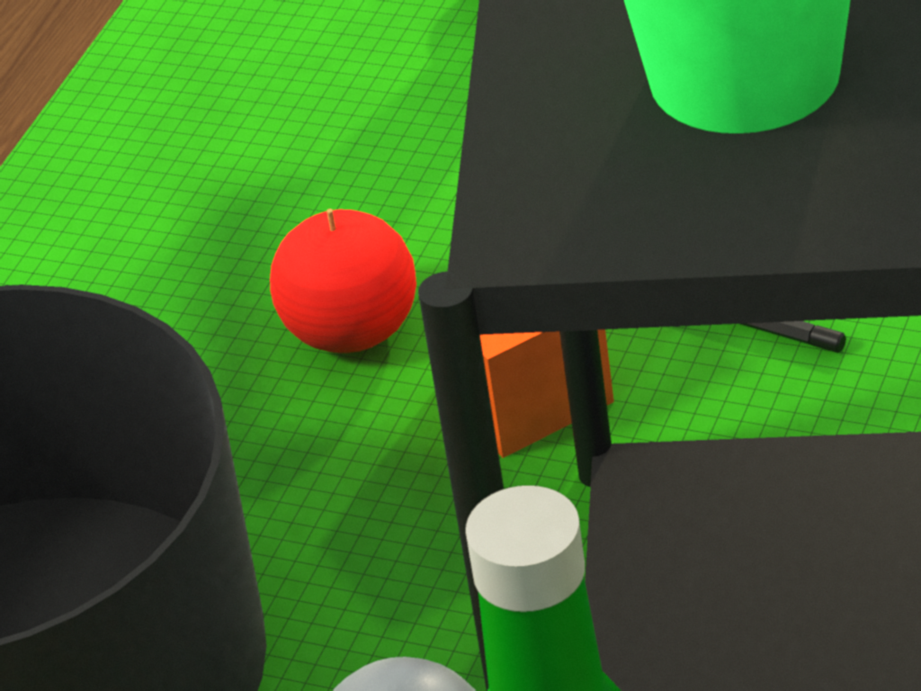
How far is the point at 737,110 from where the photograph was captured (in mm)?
882

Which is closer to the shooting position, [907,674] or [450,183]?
[907,674]

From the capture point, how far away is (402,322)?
133.8 centimetres

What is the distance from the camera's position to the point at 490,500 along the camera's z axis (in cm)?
83.3

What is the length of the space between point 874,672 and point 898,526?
7.6cm

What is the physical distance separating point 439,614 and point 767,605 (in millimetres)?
131

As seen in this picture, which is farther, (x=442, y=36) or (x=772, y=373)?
(x=442, y=36)

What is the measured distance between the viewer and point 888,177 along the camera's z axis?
86.7cm

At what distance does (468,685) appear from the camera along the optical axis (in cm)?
112.4

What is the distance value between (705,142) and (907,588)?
34.2 cm

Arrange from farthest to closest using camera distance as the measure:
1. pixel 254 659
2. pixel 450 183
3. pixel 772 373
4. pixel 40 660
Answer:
pixel 450 183 > pixel 772 373 > pixel 254 659 > pixel 40 660

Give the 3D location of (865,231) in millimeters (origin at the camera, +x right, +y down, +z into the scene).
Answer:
(110, -31, 850)

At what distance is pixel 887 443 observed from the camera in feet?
4.067

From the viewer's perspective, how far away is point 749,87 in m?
0.875

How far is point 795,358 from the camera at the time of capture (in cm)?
130.9

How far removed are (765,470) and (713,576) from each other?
0.061m

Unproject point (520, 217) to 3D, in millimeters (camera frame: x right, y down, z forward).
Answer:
(17, -36, 873)

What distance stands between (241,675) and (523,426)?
17.4 centimetres

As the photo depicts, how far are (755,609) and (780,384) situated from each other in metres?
0.146

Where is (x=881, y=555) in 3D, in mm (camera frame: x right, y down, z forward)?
(161, 80, 1194)

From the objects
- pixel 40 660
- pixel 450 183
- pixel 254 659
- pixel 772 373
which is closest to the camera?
pixel 40 660

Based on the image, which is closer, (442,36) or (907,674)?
(907,674)

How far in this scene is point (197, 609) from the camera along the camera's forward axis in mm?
1134
